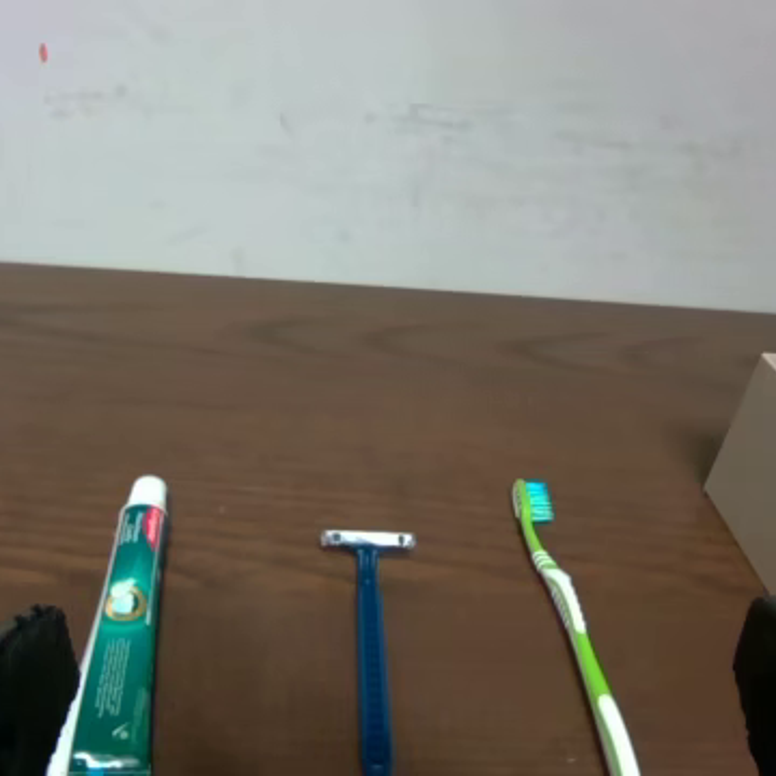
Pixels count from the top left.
### The gripper tips — how far from the toothpaste tube at pixel column 121, row 626?
Options: 21.4 centimeters | 47.0 centimeters
21.4 centimeters

### Side offset from my fingertips to the blue razor at pixel column 367, row 626?
0.9 centimeters left

### How much distance separates the camera from the blue razor at pixel column 367, row 626?
Options: 16.0 centimeters | 56.4 centimeters | 30.1 centimeters | 8.5 centimeters
30.1 centimeters

### Is the green toothbrush at pixel column 570, row 615 leftwards compared to the claw?
Options: No | Yes
No

### How much more must the gripper move forward for its fingers to be level with the green toothbrush at pixel column 570, row 615?
Options: 49.2 centimeters | 16.4 centimeters | 85.0 centimeters | 28.4 centimeters
16.4 centimeters

